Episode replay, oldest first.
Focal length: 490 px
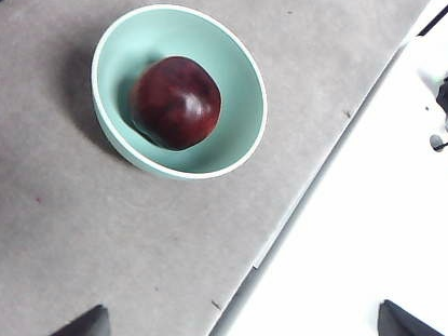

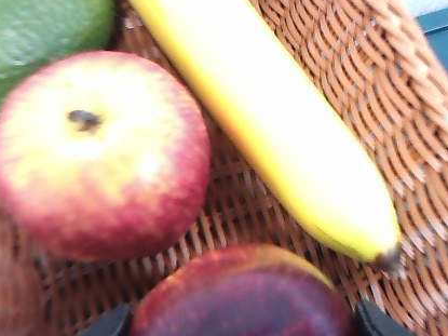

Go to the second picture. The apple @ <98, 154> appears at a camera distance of 14 centimeters.
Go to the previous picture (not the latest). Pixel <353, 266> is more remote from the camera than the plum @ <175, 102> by 9 centimeters.
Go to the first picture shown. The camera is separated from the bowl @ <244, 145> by 35 centimeters.
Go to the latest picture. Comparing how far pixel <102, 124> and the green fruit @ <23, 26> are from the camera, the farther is the green fruit @ <23, 26>.
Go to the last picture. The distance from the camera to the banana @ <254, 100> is 18 centimeters.
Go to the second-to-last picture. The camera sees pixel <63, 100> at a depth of 35 centimeters.
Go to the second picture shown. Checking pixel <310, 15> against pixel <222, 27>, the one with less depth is pixel <222, 27>.
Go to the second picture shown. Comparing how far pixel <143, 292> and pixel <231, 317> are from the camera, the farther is pixel <143, 292>.
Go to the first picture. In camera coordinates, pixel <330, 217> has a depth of 41 centimeters.
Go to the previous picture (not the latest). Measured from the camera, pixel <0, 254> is 30 centimeters away.
